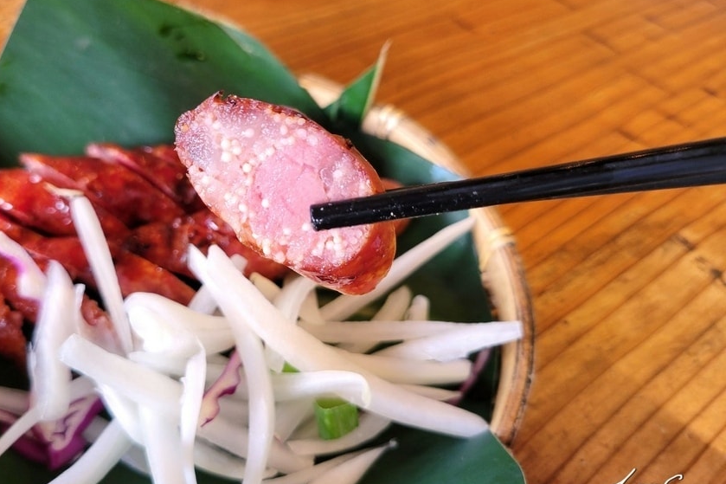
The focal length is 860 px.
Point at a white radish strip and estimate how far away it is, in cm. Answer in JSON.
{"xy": [337, 358], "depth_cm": 17.9}
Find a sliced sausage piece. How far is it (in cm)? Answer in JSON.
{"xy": [284, 189], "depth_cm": 15.6}
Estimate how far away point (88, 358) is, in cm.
16.4
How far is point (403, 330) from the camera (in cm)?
19.2
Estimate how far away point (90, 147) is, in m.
0.210
